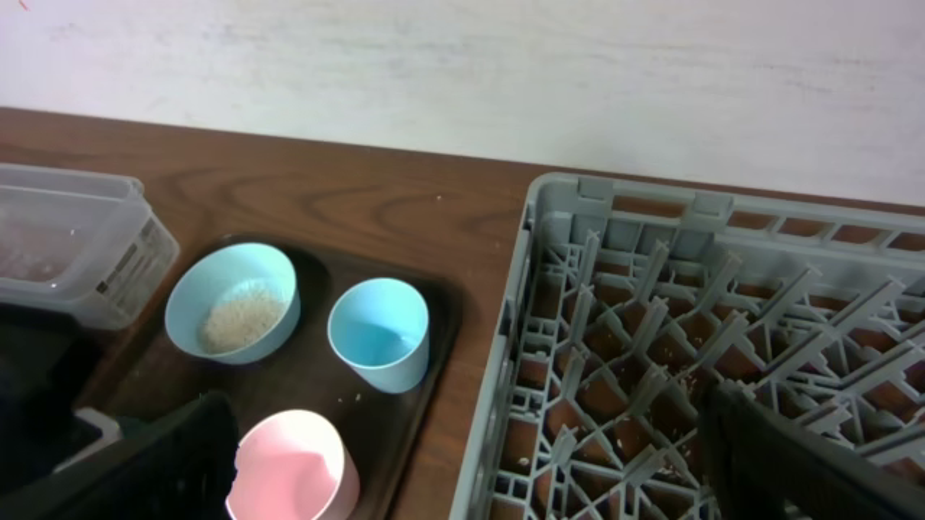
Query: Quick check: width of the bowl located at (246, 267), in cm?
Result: 12.3 cm.
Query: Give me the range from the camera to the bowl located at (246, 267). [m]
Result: 0.469 m.
